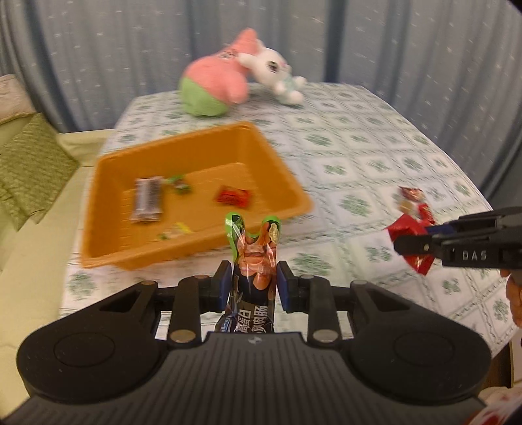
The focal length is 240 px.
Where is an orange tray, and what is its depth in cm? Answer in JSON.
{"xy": [108, 209], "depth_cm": 30.4}
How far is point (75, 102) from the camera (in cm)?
88.9
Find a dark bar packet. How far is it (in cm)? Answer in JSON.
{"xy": [148, 199], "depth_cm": 33.2}
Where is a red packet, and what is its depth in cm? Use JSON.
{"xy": [233, 196], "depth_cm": 34.5}
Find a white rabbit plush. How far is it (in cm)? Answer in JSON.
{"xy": [274, 69], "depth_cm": 50.1}
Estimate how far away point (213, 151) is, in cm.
39.5
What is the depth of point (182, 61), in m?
0.774
